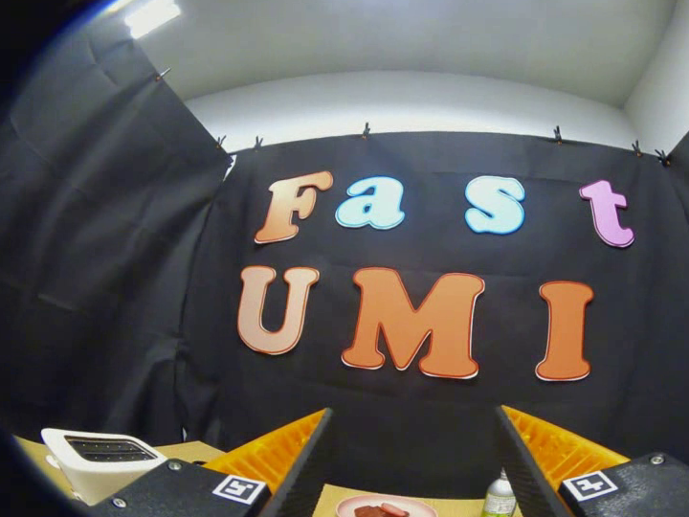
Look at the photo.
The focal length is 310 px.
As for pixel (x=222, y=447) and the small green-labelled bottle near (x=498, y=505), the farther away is pixel (x=222, y=447).
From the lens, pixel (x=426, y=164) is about 1125mm away.
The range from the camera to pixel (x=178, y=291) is 1099mm.
